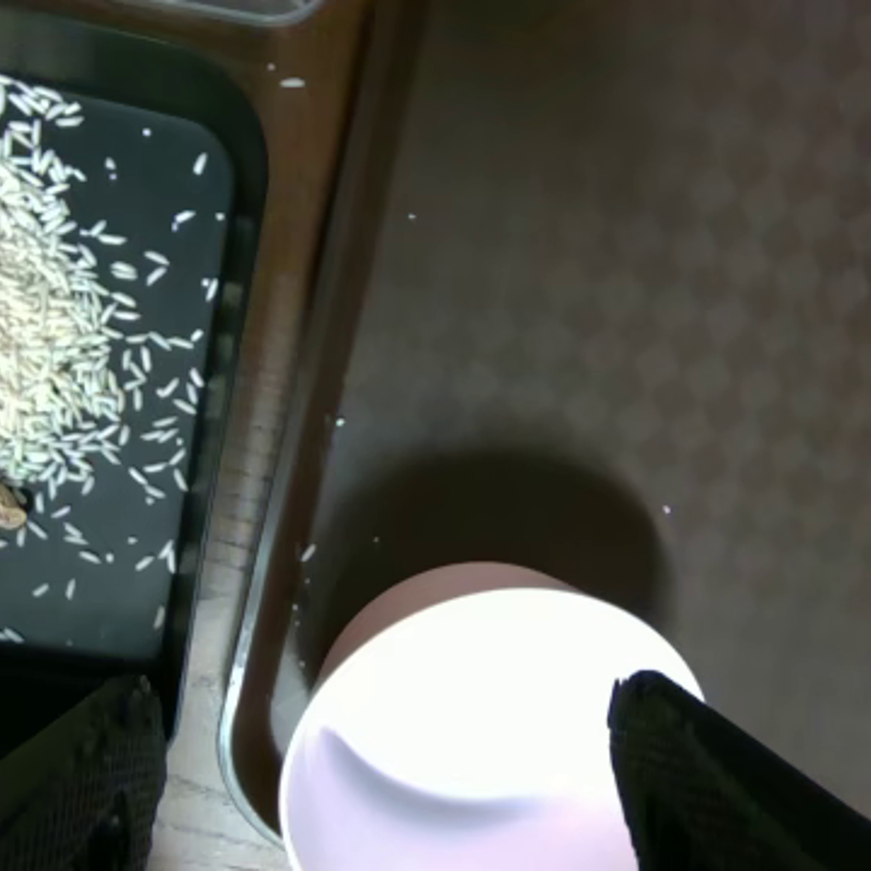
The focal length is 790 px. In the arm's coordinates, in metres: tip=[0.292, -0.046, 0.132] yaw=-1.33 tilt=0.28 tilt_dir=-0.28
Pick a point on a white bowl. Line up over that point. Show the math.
White bowl: pixel (448, 765)
Going straight down, the gripper lands at: (312, 452)
Error right in the picture ~ 0.044 m
Error up in the picture ~ -0.108 m
Picture right, in the arm's axes = (cos(yaw), sin(yaw)) = (cos(-1.33), sin(-1.33)) = (0.238, -0.971)
Picture up, in the arm's axes = (-sin(yaw), cos(yaw)) = (0.971, 0.238)
Move = error right * picture right + error up * picture up = 0.044 * (0.238, -0.971) + (-0.108) * (0.971, 0.238) = (-0.094, -0.068) m
Goal = tip + move = (0.292, -0.046) + (-0.094, -0.068) = (0.198, -0.114) m
Length of the move = sqrt((-0.094)**2 + (-0.068)**2) = 0.116 m
Lined up before the move (within 0.02 m)? 0.116 >= 0.02, so no
